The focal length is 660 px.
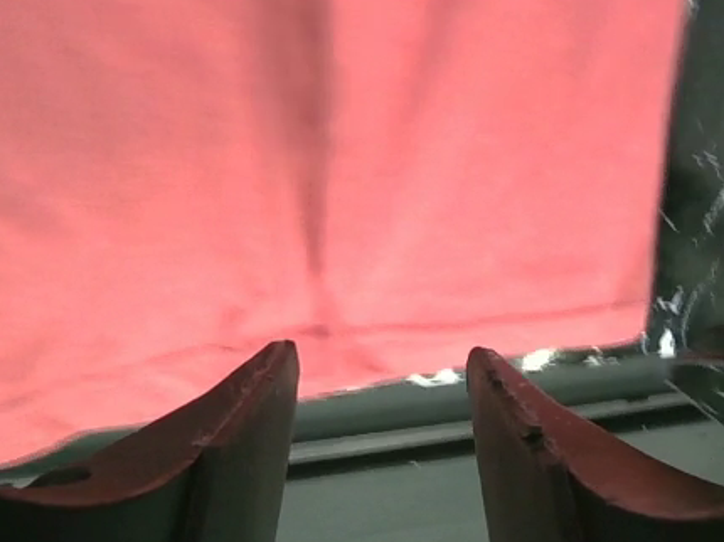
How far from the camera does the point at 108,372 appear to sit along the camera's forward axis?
0.767 ft

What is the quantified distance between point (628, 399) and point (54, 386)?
23.9 cm

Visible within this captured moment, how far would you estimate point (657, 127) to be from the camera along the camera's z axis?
230mm

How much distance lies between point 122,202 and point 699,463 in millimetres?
300

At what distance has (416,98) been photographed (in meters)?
0.208

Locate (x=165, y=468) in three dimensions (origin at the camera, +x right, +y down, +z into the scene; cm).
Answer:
(-2.3, 2.3, 7.8)

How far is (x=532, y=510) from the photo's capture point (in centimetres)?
8.5

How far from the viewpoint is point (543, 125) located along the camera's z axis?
220mm

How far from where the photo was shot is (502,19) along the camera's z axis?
0.658 feet

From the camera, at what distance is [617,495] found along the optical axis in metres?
0.065

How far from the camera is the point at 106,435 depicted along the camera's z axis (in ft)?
0.804

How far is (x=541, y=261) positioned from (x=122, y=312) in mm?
152

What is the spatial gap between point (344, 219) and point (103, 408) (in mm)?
111

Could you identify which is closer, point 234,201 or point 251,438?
point 251,438

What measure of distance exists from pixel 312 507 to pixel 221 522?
209mm

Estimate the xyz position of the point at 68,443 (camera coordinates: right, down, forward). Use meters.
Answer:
(-0.107, 0.063, 0.242)

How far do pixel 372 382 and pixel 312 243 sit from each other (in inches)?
2.66

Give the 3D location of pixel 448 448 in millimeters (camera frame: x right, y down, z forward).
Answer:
(39, 79, 289)

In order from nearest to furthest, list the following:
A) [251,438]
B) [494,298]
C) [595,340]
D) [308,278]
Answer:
[251,438] → [308,278] → [494,298] → [595,340]

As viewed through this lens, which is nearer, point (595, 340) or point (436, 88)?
point (436, 88)

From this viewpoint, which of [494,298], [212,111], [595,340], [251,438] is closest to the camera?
[251,438]

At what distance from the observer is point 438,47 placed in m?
0.201

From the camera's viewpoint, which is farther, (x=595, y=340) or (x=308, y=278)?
(x=595, y=340)
